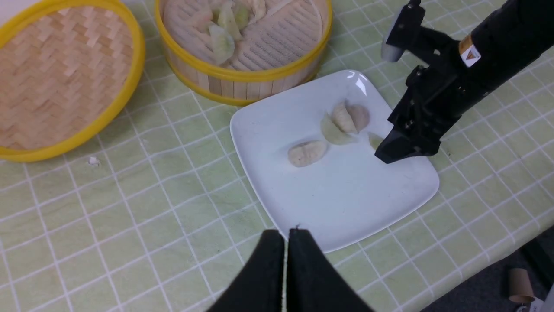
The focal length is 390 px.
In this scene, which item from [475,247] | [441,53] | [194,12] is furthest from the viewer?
[194,12]

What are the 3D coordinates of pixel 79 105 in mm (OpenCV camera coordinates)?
(-260, -72, 513)

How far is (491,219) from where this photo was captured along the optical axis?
1.752 ft

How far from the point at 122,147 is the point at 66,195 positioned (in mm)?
90

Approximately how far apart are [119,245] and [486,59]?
0.447 meters

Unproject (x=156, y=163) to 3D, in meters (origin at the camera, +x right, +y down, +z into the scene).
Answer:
(-0.163, 0.003, 0.522)

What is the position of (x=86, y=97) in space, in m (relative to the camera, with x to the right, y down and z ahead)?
(-0.253, -0.083, 0.518)

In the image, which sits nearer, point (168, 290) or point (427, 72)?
point (427, 72)

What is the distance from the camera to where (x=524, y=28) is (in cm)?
33.3

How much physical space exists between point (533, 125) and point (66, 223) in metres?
0.680

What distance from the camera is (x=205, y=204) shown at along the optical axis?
0.503 metres

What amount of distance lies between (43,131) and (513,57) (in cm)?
53.7

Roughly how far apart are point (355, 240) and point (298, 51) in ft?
0.954

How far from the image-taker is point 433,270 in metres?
0.496

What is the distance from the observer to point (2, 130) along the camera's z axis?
50.9 centimetres

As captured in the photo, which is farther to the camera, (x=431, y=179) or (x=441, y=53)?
(x=431, y=179)

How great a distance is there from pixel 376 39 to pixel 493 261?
0.384 meters

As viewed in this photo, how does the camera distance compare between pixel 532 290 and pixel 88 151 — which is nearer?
pixel 88 151

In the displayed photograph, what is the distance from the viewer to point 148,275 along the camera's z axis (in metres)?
0.462

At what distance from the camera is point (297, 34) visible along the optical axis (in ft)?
1.999

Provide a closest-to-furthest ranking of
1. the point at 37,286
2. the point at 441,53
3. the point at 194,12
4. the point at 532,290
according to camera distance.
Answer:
1. the point at 441,53
2. the point at 37,286
3. the point at 194,12
4. the point at 532,290

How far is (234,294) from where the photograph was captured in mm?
79

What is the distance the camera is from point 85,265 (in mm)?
460
